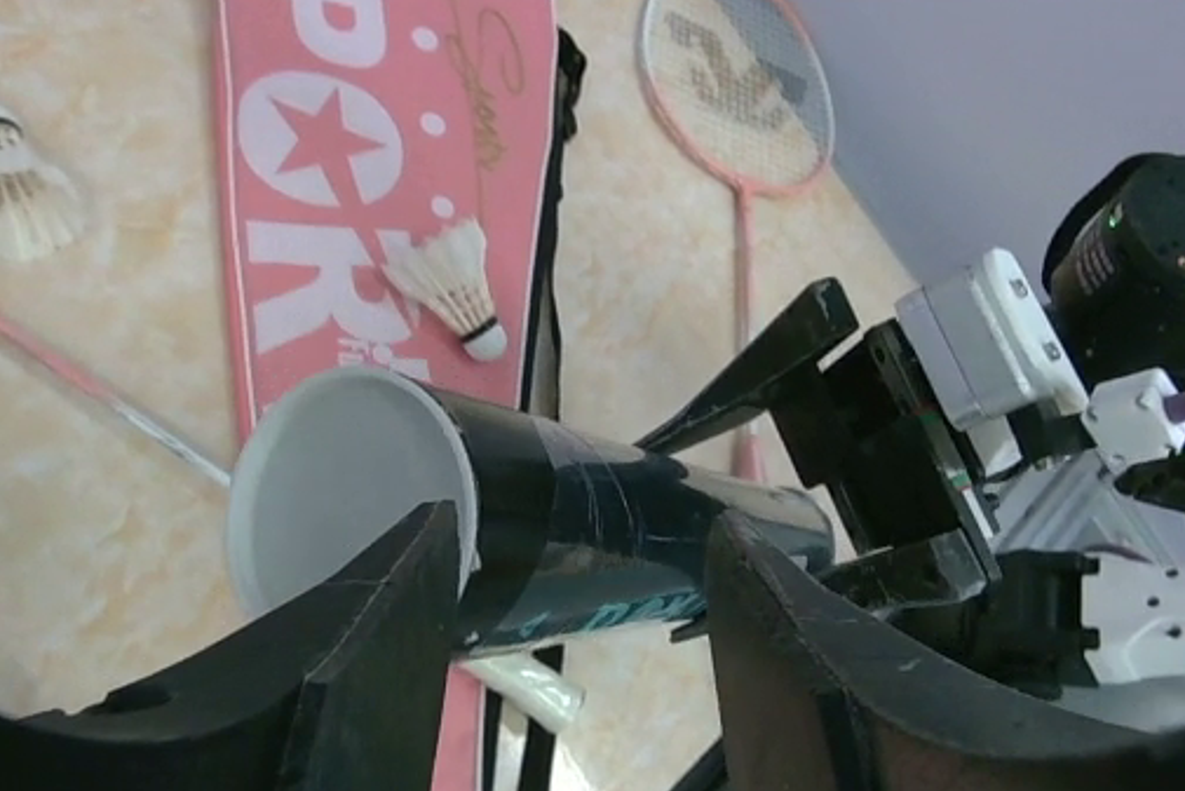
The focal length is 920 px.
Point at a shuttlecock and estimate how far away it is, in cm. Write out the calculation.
Pixel: (442, 273)
Edges: (427, 241), (487, 360)
Apparent size = √((487 − 427)² + (360 − 241)²) = 133 px
True size ≈ 8.3 cm
Depth = focal length × true size / apparent size = 920 × 8.3 / 133 = 57.4 cm
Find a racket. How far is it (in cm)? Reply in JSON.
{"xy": [733, 76], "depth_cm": 79.0}
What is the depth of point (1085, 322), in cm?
31.2
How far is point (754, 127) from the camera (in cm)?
78.0
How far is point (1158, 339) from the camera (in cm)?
29.7
